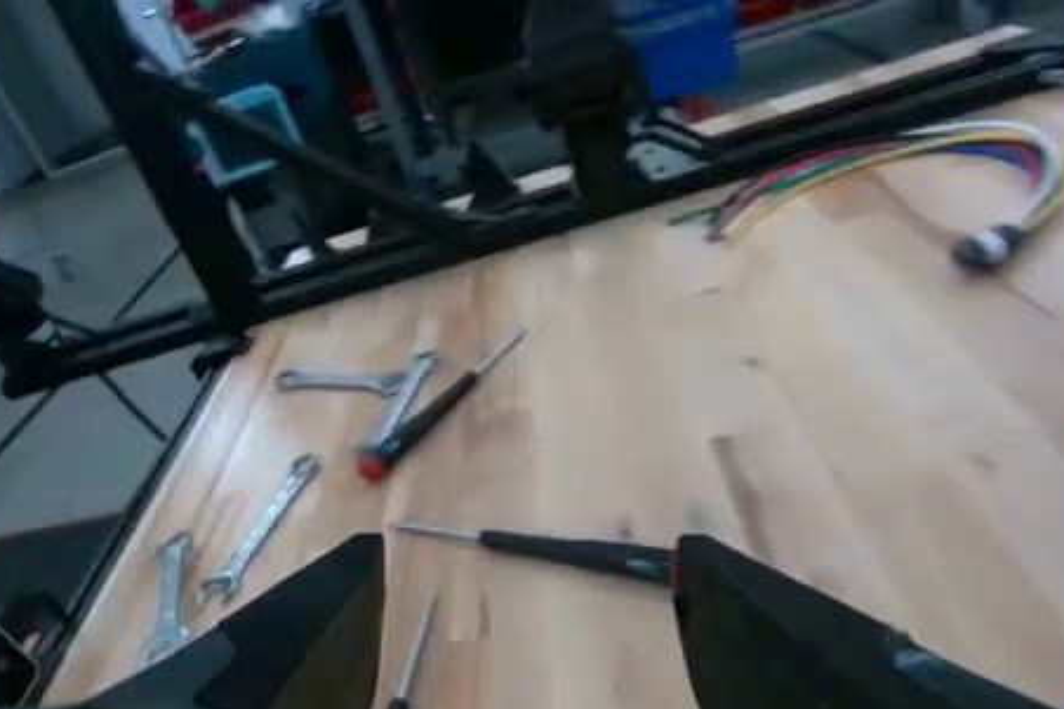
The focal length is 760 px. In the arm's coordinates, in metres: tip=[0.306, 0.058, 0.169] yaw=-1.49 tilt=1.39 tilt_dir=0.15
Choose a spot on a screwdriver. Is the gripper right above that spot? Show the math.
Screwdriver: at (542, 550)
Spot straight below the gripper: below the picture
Error right in the picture ≈ -0.031 m
Error up in the picture ≈ 0.188 m
Picture right, in the arm's axes = (cos(yaw), sin(yaw)) = (cos(-1.49), sin(-1.49)) = (0.081, -0.997)
Picture up, in the arm's axes = (-sin(yaw), cos(yaw)) = (0.997, 0.081)
Move = error right * picture right + error up * picture up = -0.031 * (0.081, -0.997) + 0.188 * (0.997, 0.081) = (0.185, 0.046) m
Goal = tip + move = (0.306, 0.058) + (0.185, 0.046) = (0.491, 0.104) m
Distance to move = sqrt(0.185^2 + 0.046^2) = 0.191 m
Lined up (within 0.02 m)? 0.191 >= 0.02, so no
